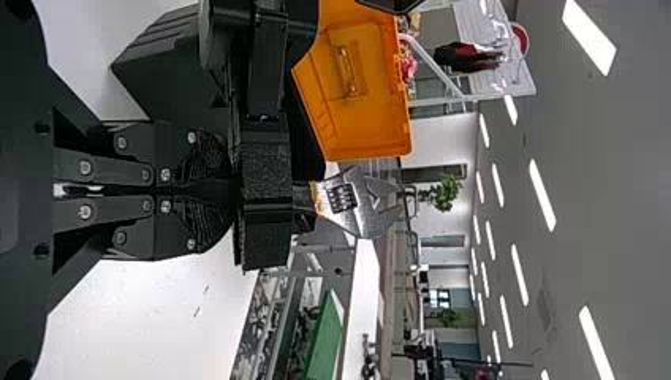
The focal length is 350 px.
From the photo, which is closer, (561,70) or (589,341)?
(589,341)

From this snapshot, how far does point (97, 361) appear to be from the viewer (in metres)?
0.361

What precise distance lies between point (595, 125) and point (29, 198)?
4.403 meters

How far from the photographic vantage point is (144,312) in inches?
16.72

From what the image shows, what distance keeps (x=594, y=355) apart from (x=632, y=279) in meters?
1.186

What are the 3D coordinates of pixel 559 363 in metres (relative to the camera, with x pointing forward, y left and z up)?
(4.794, -3.076, -2.464)

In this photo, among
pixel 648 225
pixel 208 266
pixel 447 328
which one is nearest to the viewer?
pixel 208 266

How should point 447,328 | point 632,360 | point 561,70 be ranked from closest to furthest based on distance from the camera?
point 632,360, point 561,70, point 447,328

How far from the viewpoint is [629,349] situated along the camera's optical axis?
311.0 centimetres

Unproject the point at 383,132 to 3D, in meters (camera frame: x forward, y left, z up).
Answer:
(0.681, -0.085, 0.112)

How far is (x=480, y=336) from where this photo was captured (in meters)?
8.195

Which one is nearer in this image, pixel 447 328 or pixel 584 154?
pixel 584 154

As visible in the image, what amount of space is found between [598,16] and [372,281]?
3.510m

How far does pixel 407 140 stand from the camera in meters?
0.659

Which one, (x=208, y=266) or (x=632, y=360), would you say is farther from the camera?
(x=632, y=360)

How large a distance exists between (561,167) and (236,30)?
513.3 centimetres

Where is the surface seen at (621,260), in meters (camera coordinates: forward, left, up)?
(3.169, -2.608, -0.670)

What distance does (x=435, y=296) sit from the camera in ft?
27.626

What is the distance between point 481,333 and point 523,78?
331.40 inches

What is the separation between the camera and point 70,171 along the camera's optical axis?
12.5 centimetres

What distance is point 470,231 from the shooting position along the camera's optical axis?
25.991 ft

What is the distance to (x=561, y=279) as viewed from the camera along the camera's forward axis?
4623mm

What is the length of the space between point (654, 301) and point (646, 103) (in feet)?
5.185
